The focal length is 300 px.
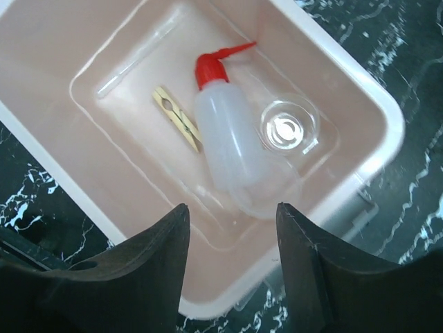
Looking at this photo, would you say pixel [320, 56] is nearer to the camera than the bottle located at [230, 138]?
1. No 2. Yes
2. Yes
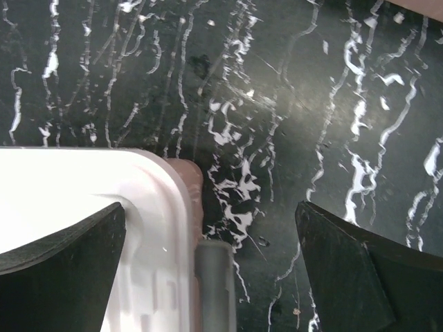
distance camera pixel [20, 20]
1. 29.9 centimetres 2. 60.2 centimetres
1. 29.9 centimetres
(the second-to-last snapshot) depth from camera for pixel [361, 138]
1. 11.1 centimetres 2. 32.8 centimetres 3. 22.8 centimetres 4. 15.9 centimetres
3. 22.8 centimetres
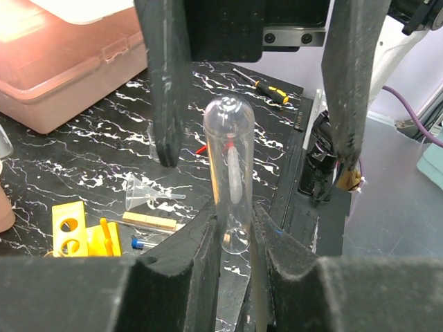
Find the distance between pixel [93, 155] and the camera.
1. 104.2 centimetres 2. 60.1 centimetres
2. 60.1 centimetres
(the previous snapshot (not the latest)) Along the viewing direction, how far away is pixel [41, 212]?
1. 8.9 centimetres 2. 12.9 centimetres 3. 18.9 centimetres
3. 18.9 centimetres
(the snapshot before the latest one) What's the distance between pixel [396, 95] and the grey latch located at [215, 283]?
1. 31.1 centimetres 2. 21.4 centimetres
2. 21.4 centimetres
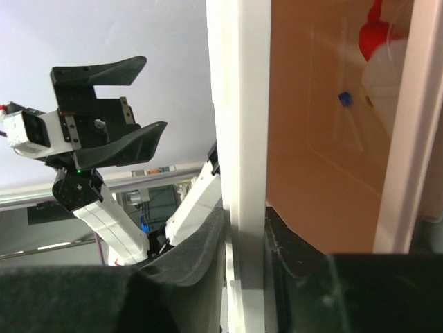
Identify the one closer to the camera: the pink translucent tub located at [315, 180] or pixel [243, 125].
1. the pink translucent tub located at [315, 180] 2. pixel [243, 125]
2. pixel [243, 125]
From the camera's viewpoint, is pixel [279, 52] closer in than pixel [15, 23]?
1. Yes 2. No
1. Yes
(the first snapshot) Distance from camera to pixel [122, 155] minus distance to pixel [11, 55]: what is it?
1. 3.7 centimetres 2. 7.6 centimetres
2. 7.6 centimetres
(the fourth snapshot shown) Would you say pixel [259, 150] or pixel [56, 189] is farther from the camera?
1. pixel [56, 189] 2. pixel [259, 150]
1. pixel [56, 189]
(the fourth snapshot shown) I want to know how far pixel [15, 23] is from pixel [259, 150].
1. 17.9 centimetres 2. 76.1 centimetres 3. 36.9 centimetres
2. 76.1 centimetres
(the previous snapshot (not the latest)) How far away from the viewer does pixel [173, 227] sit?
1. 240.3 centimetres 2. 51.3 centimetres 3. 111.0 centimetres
2. 51.3 centimetres
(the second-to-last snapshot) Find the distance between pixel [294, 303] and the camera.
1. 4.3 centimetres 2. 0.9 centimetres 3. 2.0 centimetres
1. 4.3 centimetres
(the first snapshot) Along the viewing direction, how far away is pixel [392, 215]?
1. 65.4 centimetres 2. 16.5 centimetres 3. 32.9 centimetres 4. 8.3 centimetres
3. 32.9 centimetres
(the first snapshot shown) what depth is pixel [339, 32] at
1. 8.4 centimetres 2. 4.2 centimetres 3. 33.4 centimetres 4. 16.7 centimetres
3. 33.4 centimetres
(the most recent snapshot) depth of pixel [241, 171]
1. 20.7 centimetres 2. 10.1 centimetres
2. 10.1 centimetres
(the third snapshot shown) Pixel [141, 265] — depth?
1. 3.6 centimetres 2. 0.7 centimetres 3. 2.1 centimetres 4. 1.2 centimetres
1. 3.6 centimetres
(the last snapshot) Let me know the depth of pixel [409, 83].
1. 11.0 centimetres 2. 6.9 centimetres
1. 11.0 centimetres
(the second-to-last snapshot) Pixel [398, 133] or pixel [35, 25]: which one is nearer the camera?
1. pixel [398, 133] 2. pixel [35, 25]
2. pixel [35, 25]
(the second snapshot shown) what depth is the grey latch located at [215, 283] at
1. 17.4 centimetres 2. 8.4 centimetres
1. 17.4 centimetres
